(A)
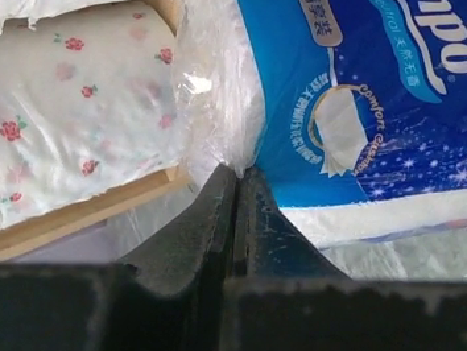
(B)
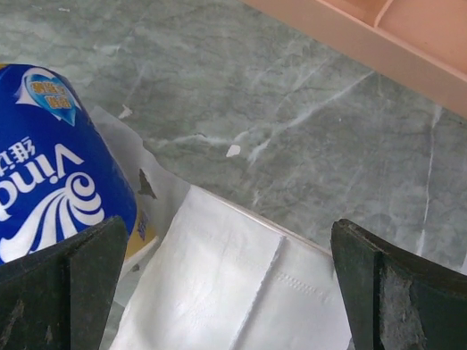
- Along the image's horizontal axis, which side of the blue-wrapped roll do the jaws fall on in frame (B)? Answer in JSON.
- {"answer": "right"}
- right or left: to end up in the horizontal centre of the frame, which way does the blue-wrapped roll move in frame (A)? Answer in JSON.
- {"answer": "left"}
